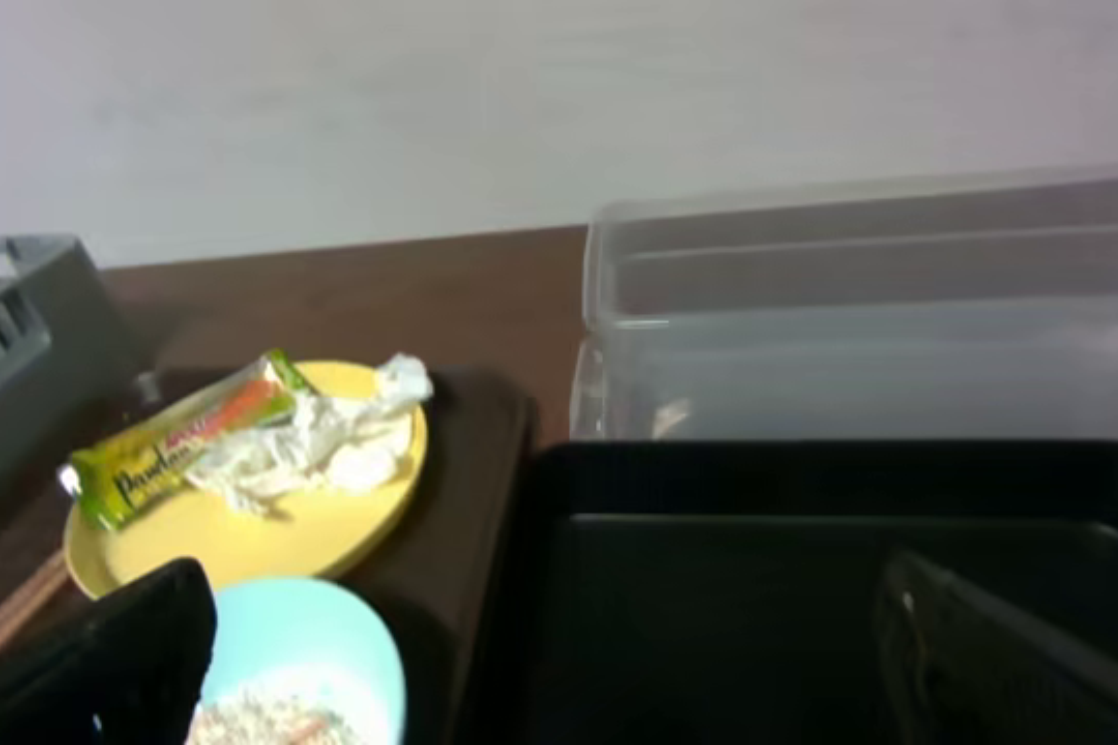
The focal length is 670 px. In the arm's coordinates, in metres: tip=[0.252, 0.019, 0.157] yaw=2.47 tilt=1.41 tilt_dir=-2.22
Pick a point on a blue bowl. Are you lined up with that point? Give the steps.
Blue bowl: pixel (288, 663)
Where the gripper would land if lowered straight down: below the image
Offset right in the image ~ -0.119 m
Offset up in the image ~ 0.095 m
Image right, in the arm's axes = (cos(yaw), sin(yaw)) = (cos(2.47), sin(2.47)) = (-0.783, 0.622)
Image up, in the arm's axes = (-sin(yaw), cos(yaw)) = (-0.622, -0.783)
Move = offset right * image right + offset up * image up = -0.119 * (-0.783, 0.622) + 0.095 * (-0.622, -0.783) = (0.034, -0.148) m
Goal = tip + move = (0.252, 0.019) + (0.034, -0.148) = (0.286, -0.129) m
Length of the move = sqrt(0.034**2 + (-0.148)**2) = 0.152 m
Lined up (within 0.02 m)? 0.152 >= 0.02, so no
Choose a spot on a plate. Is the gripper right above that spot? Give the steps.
Plate: pixel (321, 526)
Where the gripper would land if lowered straight down: below the image
Offset right in the image ~ -0.128 m
Offset up in the image ~ 0.174 m
Image right, in the arm's axes = (cos(yaw), sin(yaw)) = (cos(2.47), sin(2.47)) = (-0.783, 0.622)
Image up, in the arm's axes = (-sin(yaw), cos(yaw)) = (-0.622, -0.783)
Move = offset right * image right + offset up * image up = -0.128 * (-0.783, 0.622) + 0.174 * (-0.622, -0.783) = (-0.008, -0.216) m
Goal = tip + move = (0.252, 0.019) + (-0.008, -0.216) = (0.244, -0.197) m
Length of the move = sqrt((-0.008)**2 + (-0.216)**2) = 0.216 m
Lined up (within 0.02 m)? 0.216 >= 0.02, so no
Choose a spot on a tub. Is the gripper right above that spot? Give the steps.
Tub: pixel (891, 311)
Where the gripper would land if lowered straight down: below the image
Offset right in the image ~ 0.193 m
Offset up in the image ~ 0.290 m
Image right, in the arm's axes = (cos(yaw), sin(yaw)) = (cos(2.47), sin(2.47)) = (-0.783, 0.622)
Image up, in the arm's axes = (-sin(yaw), cos(yaw)) = (-0.622, -0.783)
Move = offset right * image right + offset up * image up = 0.193 * (-0.783, 0.622) + 0.290 * (-0.622, -0.783) = (-0.331, -0.107) m
Goal = tip + move = (0.252, 0.019) + (-0.331, -0.107) = (-0.079, -0.088) m
Length of the move = sqrt((-0.331)**2 + (-0.107)**2) = 0.348 m
Lined up (within 0.02 m)? 0.348 >= 0.02, so no
